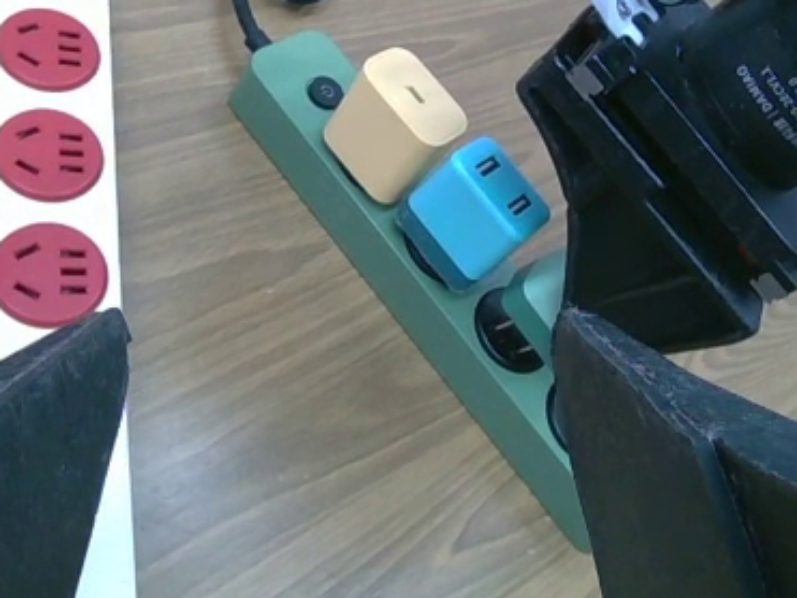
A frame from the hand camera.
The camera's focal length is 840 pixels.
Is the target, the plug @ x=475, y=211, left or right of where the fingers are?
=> Right
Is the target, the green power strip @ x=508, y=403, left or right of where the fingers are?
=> Right
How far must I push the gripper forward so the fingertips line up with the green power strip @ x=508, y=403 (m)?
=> 0.07 m
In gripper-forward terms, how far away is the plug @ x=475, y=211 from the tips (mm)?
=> 114 mm
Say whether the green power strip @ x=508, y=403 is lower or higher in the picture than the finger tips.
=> Lower
